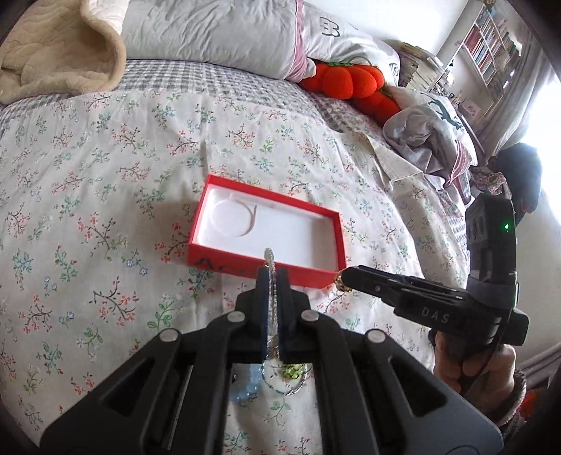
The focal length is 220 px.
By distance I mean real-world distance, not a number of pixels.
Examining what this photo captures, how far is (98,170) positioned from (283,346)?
1.144ft

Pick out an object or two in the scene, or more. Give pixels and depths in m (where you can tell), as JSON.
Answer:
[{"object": "orange plush", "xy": [350, 80], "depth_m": 0.623}, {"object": "beige blanket", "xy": [52, 51]}, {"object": "clear beaded bracelet", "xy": [270, 258]}, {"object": "red box", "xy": [196, 241], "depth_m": 0.202}, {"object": "pale blue bracelet", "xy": [246, 385]}]

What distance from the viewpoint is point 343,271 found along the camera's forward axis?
18.5cm

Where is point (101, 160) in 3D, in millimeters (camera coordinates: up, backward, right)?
(99, -263, -278)

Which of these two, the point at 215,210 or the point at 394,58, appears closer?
the point at 215,210

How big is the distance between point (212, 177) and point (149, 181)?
11.3 cm

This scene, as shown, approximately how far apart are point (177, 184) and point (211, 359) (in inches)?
10.48

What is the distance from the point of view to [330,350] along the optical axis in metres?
0.058

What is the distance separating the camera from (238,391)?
6.73 inches

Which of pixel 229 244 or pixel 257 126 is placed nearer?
pixel 229 244

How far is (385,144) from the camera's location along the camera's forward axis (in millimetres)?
600

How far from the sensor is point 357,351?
61 millimetres

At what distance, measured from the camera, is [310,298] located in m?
0.258

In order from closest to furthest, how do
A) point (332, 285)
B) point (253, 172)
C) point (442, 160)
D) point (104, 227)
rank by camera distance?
1. point (104, 227)
2. point (332, 285)
3. point (253, 172)
4. point (442, 160)

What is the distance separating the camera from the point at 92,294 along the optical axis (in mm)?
161

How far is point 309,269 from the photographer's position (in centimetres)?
21.9

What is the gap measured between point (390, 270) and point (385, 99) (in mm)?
731

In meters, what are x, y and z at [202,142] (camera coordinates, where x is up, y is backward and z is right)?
(0.142, -0.361, -0.125)
